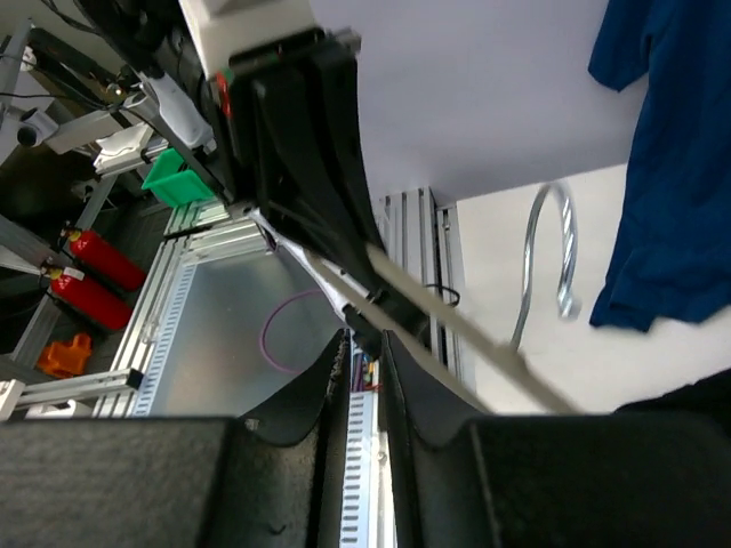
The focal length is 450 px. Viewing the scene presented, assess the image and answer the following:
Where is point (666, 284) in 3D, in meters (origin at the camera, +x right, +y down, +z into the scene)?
(0.338, 0.007, 0.505)

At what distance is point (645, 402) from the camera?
1.465ft

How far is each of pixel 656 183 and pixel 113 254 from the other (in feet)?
7.40

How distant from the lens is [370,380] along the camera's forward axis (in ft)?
1.95

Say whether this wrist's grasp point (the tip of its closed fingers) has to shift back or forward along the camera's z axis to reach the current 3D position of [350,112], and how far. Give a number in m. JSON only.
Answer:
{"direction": "forward", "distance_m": 0.065}

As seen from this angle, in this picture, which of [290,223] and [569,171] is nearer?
[290,223]

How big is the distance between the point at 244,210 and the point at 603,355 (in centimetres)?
44.1

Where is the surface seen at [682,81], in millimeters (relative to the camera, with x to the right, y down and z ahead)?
(349, -221, 494)

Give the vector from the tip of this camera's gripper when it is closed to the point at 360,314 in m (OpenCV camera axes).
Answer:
(-0.008, 0.018, 0.316)

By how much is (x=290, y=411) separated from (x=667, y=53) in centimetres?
58.9

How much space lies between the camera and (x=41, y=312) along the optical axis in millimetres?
2028

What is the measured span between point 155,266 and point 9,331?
66.26 inches

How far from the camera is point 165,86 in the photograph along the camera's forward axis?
1.198ft

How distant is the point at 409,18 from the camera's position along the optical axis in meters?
0.54

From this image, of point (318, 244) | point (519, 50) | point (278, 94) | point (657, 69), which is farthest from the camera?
point (519, 50)

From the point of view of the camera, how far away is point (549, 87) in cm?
59.9

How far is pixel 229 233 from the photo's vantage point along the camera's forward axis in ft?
2.93

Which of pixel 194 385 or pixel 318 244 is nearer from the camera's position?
pixel 318 244

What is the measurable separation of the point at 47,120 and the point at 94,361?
1.63m

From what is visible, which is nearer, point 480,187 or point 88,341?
point 480,187

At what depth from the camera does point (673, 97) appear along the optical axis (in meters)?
0.51

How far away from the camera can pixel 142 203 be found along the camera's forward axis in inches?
108.59

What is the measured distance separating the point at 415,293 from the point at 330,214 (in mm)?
58

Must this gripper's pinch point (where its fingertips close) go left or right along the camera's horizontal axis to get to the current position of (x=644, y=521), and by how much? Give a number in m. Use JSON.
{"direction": "right", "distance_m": 0.020}

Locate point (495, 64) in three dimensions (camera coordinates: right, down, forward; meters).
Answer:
(0.164, -0.281, 0.581)

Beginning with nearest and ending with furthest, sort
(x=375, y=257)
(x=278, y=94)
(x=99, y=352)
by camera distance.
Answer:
(x=278, y=94) < (x=375, y=257) < (x=99, y=352)

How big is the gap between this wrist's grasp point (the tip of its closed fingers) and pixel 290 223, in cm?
13.0
